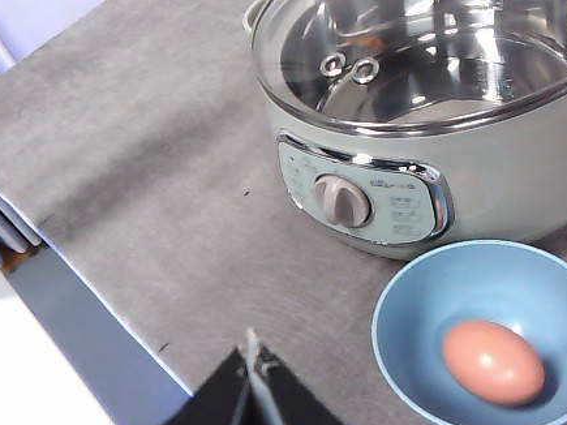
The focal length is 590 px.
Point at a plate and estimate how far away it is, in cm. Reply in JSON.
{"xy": [412, 329], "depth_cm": 36.8}
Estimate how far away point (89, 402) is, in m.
0.443
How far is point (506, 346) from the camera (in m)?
0.331
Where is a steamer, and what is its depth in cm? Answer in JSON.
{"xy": [503, 197], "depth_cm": 34.0}
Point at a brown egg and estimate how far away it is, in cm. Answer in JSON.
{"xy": [493, 361], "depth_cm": 32.9}
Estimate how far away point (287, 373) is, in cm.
11.2
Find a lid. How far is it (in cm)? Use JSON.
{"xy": [438, 42], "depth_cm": 45.5}
